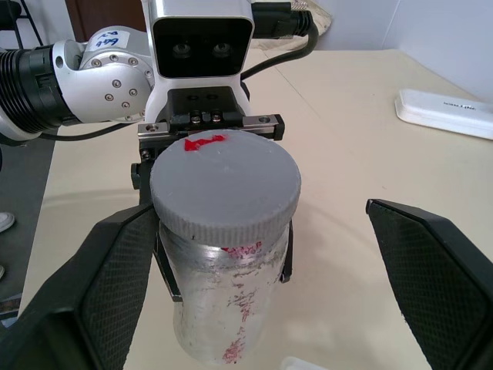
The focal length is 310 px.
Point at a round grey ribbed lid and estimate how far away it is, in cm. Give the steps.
Pixel: (226, 185)
Edge pixels: (151, 188), (300, 188)
Span in the image = 300 − 151 = 149 px
Actual span ≈ 4.5 cm
Distance = focal length × actual span ÷ span in the image = 310 × 4.5 ÷ 149 = 9.4 cm
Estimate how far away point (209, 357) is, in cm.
13.5
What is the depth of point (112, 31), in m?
0.215
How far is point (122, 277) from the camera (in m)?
0.070
